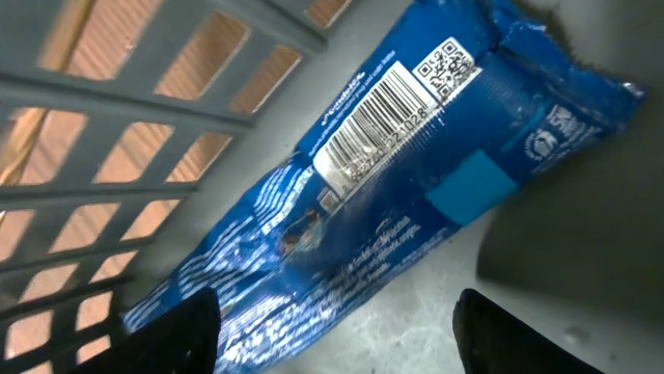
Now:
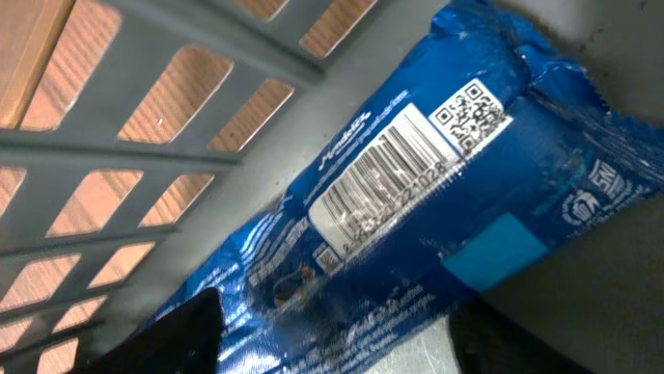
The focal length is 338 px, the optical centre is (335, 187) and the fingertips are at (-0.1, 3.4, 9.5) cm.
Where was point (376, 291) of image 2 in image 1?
[370, 224]
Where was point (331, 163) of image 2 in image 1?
[332, 118]
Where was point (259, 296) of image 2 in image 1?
[272, 242]
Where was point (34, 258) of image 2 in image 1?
[82, 202]
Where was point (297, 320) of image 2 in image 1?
[304, 259]
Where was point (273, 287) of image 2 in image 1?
[283, 232]
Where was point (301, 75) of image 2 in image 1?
[307, 43]
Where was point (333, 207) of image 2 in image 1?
[334, 154]
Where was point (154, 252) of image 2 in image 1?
[178, 210]
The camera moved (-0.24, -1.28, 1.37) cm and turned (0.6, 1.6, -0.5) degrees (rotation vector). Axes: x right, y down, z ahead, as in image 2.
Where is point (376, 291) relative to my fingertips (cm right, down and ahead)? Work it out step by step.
In image 1: (370, 224)
Lens distortion: small
With the camera's turn undone = (370, 224) rotated by (-0.6, -1.6, 0.5) degrees = (360, 228)
Shift in y = 228 - 291 = -63 px
Pixels from centre = 228 - 187 = 41 px
Depth = (focal length * move down - pixels from centre * move ahead) / shift = (338 * (-1.28) - 41 * 1.37) / (-63) = (-432.64 - 56.17) / (-63) = -488.81 / (-63) = 7.8 cm
Right of the camera = (x - centre x) * depth / focal length = (376 - 335) * 7.8 / 338 = 0.9 cm
Down from the camera = (y - centre y) * depth / focal length = (291 - 187) * 7.8 / 338 = 2.4 cm
Offset = (right, down, depth) - fingertips = (0.9, 2.4, 7.8) - (-0.1, 3.4, 9.5) = (1.0, -1.0, -1.7) cm
Between the fingers? maybe
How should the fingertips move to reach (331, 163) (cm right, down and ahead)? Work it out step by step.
In image 1: (332, 118)
Lens distortion: small
With the camera's turn undone = (332, 118) rotated by (-0.6, -1.6, 0.5) degrees = (323, 122)
Shift in y = 122 - 163 = -41 px
Pixels from centre = 122 - 187 = -65 px
Depth = (focal length * move down - pixels from centre * move ahead) / shift = (338 * (-1.28) - (-65) * 1.37) / (-41) = (-432.64 - (-89.05)) / (-41) = -343.59 / (-41) = 8.4 cm
Right of the camera = (x - centre x) * depth / focal length = (331 - 335) * 8.4 / 338 = -0.1 cm
Down from the camera = (y - centre y) * depth / focal length = (163 - 187) * 8.4 / 338 = -0.6 cm
Offset = (right, down, depth) - fingertips = (-0.1, -0.6, 8.4) - (-0.1, 3.4, 9.5) = (0.0, -4.0, -1.1) cm
Between the fingers? no
